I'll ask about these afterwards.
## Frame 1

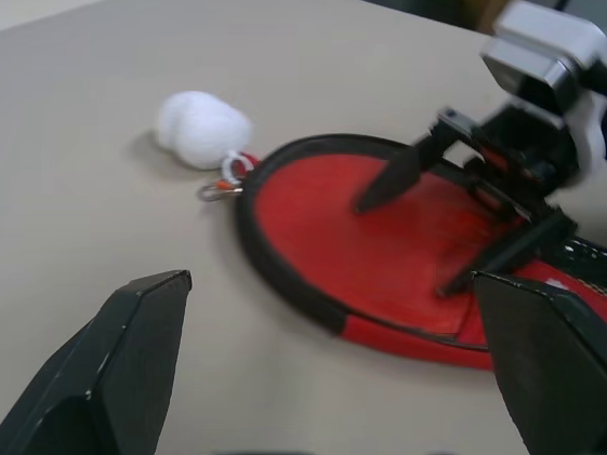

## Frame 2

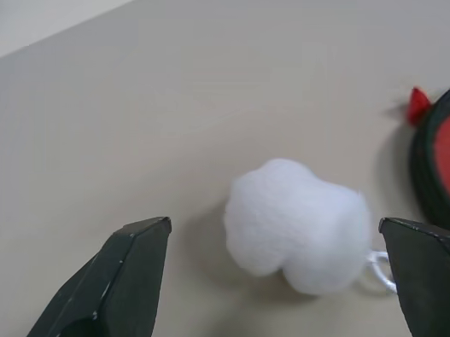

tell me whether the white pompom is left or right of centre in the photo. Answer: right
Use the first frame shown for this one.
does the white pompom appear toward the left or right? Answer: left
